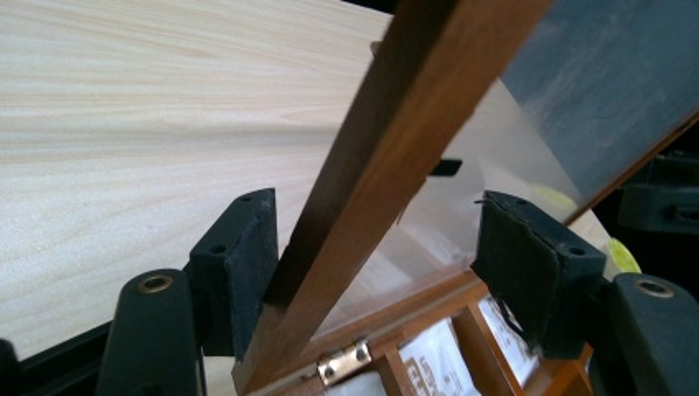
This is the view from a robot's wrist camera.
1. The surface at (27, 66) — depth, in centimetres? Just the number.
18.3
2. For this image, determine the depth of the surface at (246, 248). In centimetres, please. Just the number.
7.7
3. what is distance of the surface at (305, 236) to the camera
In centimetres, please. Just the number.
7.1
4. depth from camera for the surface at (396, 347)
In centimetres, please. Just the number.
15.6
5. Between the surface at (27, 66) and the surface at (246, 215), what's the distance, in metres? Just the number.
0.186
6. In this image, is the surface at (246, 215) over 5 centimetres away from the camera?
Yes
